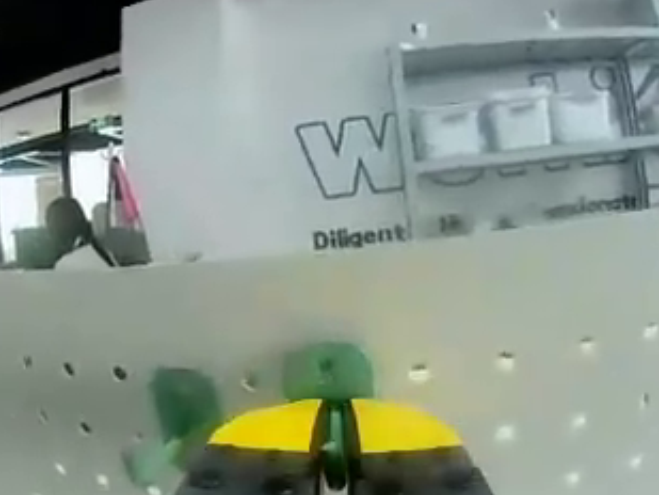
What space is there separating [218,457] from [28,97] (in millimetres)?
4624

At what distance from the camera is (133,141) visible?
2587 millimetres

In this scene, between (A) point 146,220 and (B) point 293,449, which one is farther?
(A) point 146,220

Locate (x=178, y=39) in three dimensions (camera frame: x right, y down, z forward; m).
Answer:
(-0.954, -1.275, 2.489)

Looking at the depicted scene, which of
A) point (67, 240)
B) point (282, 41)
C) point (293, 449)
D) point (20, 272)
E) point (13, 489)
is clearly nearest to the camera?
point (293, 449)

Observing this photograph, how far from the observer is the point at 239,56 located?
2.598 m

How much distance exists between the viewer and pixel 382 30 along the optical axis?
2.510 metres

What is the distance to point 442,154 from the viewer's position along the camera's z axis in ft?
6.373

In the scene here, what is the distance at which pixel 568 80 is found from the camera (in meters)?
2.320

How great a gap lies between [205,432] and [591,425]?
0.129 m

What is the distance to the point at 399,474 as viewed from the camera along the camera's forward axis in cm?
8.4

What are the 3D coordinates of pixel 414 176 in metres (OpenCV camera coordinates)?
(0.379, -0.312, 1.957)

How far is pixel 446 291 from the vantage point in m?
0.125

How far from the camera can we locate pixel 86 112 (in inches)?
133.97

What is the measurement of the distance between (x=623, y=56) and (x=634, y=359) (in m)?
2.901

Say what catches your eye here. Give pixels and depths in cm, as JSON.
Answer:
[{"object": "green hook", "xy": [327, 370], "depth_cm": 12.9}, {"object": "pegboard", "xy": [621, 327], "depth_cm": 11.9}]

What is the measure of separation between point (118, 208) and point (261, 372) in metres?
2.650
